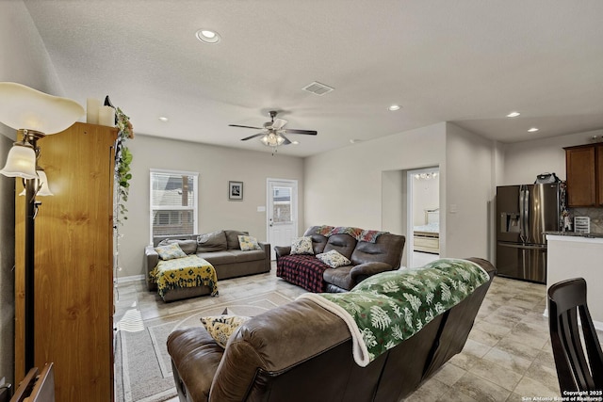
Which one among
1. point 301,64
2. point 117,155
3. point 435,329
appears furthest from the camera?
point 301,64

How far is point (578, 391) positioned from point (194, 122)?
4707 millimetres

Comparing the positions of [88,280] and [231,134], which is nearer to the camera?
[88,280]

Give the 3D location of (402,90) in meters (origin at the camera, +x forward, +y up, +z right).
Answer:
(3.13, 1.31, 1.20)

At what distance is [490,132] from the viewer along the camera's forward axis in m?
4.86

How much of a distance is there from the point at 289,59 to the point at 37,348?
2724mm

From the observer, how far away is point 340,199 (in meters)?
6.19

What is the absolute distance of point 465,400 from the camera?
187 centimetres

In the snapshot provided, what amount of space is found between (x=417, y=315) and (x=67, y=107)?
195 cm

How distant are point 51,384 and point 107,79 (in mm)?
2760

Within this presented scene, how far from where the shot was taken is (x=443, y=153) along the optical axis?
4270 mm

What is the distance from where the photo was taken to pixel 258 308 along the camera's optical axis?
3.54 m

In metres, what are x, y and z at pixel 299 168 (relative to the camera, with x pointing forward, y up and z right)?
(7.29, 0.88, -0.06)

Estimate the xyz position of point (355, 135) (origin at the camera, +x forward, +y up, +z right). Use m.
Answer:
(5.08, 1.27, 1.04)

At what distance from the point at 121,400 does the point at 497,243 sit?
20.4ft

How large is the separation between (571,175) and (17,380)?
719 centimetres

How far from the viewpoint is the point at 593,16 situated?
1877 millimetres

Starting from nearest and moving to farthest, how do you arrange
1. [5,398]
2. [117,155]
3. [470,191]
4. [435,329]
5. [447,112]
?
[5,398], [435,329], [117,155], [447,112], [470,191]

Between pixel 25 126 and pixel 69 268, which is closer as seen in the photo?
pixel 25 126

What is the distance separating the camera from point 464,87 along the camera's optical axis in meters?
3.03

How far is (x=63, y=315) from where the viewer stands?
155cm

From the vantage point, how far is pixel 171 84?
9.57 ft

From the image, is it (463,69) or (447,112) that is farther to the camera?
(447,112)
